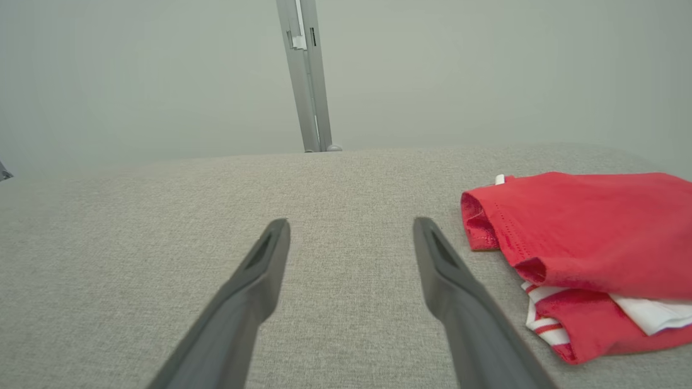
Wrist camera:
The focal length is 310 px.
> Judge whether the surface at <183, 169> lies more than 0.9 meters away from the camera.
nope
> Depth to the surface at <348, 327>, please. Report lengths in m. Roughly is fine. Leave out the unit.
0.20
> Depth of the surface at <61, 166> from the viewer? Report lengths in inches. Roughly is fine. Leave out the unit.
33
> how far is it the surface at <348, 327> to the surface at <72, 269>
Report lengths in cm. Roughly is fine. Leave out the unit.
26
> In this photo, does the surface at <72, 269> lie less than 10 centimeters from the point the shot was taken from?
nope
